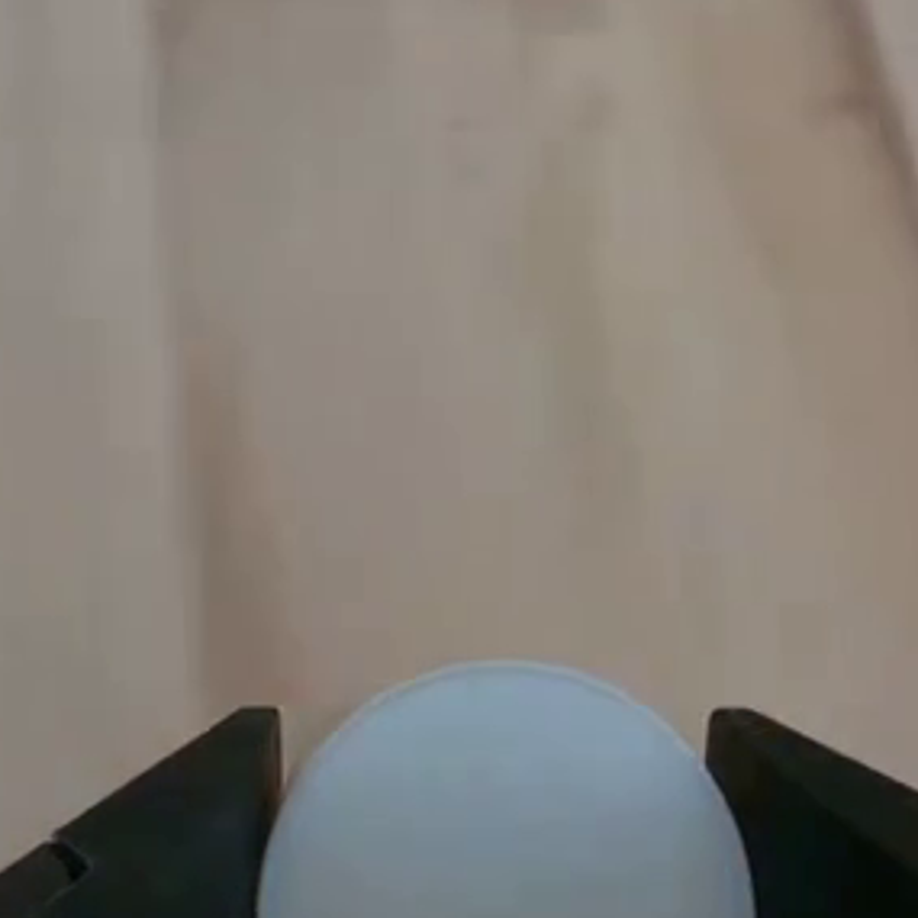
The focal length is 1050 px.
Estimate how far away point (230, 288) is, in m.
0.170
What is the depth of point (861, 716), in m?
0.159
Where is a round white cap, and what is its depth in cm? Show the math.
Location: (507, 893)
Edges: (259, 903), (752, 903)
Size in the image = 752 - 259 = 493 px
True size ≈ 4.2 cm
Distance = focal length · true size / size in the image = 1050 · 4.2 / 493 = 8.9 cm
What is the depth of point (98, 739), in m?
0.149
